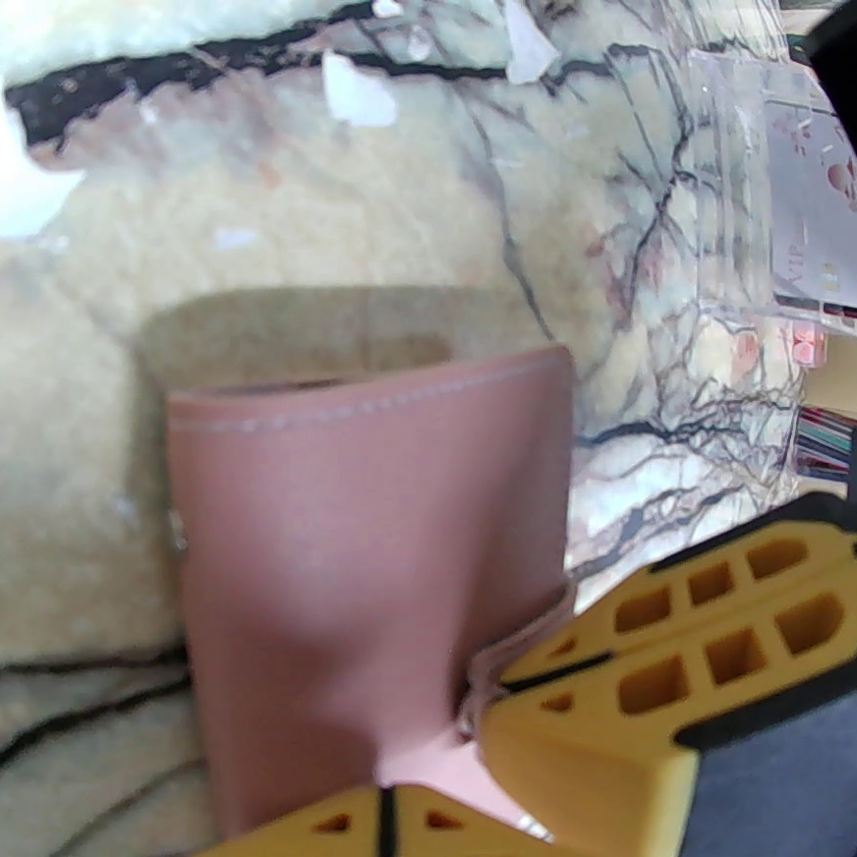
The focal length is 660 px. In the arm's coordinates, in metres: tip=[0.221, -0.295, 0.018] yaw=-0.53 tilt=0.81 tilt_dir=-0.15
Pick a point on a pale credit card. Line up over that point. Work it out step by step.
Pale credit card: at (825, 221)
Going straight down, the gripper lands at: (298, 753)
Error right in the picture ≈ 0.228 m
Error up in the picture ≈ 0.130 m
Picture right, in the arm's axes = (cos(yaw), sin(yaw)) = (cos(-0.53), sin(-0.53)) = (0.863, -0.506)
Picture up, in the arm's axes = (-sin(yaw), cos(yaw)) = (0.506, 0.863)
Move = error right * picture right + error up * picture up = 0.228 * (0.863, -0.506) + 0.130 * (0.506, 0.863) = (0.263, -0.003) m
Target = tip + move = (0.221, -0.295) + (0.263, -0.003) = (0.484, -0.298) m
Length of the move = sqrt(0.263^2 + (-0.003)^2) = 0.263 m
Already lined up (within 0.02 m)? 0.263 >= 0.02, so no
